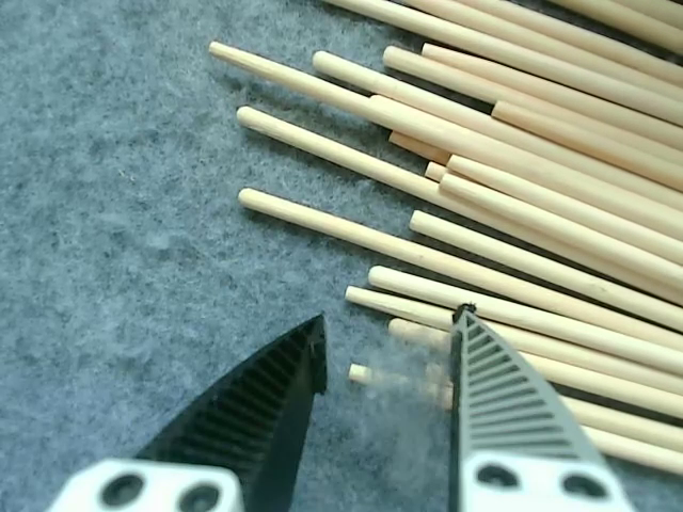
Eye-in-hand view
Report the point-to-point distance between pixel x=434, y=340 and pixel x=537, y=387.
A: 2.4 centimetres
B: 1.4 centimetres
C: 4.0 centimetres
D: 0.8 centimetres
C
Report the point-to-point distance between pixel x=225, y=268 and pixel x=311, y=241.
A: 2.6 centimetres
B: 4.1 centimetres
A
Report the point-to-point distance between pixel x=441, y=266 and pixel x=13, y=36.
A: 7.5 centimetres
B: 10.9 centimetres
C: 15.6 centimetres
C
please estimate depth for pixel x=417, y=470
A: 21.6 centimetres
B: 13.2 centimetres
B
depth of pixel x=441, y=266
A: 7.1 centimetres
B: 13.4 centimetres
B
